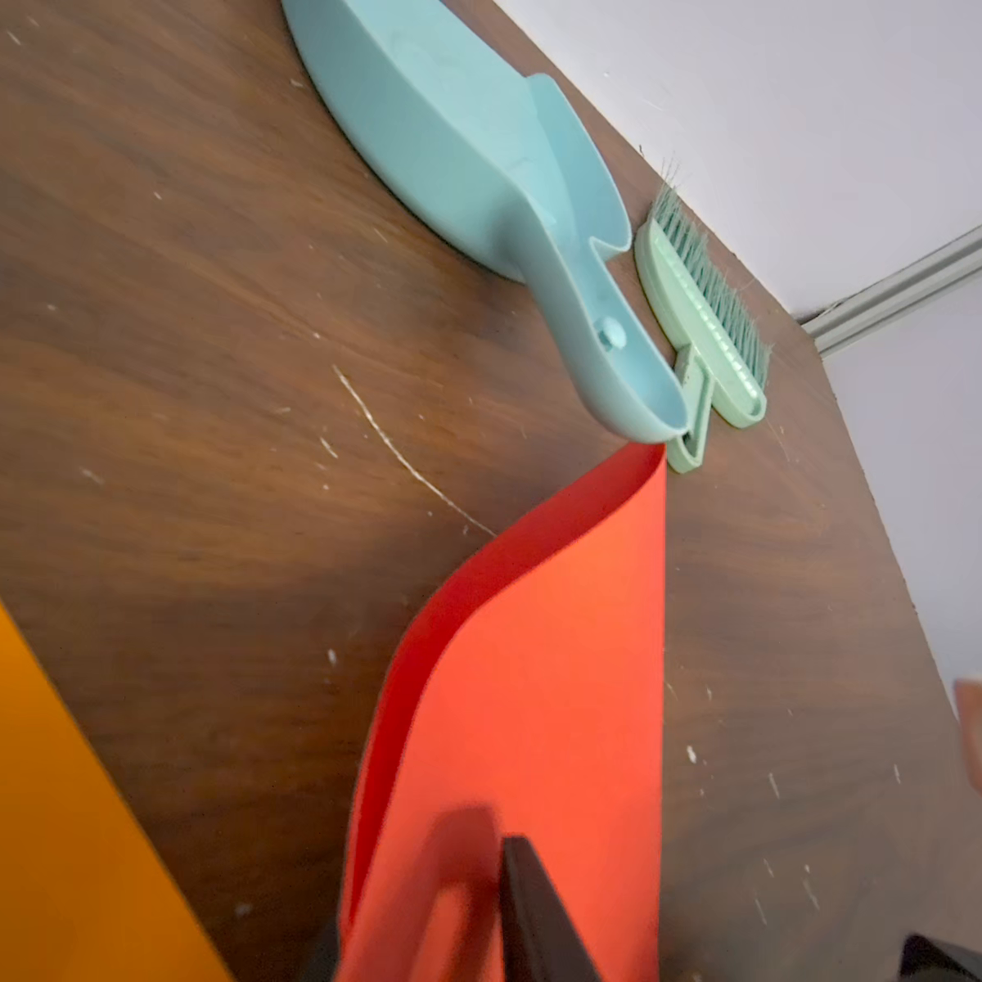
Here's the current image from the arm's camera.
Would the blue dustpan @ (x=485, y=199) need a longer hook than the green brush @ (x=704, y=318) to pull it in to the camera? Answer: no
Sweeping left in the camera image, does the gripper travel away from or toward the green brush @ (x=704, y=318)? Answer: away from
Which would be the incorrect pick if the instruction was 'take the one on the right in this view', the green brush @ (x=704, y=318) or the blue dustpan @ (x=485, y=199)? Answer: the blue dustpan
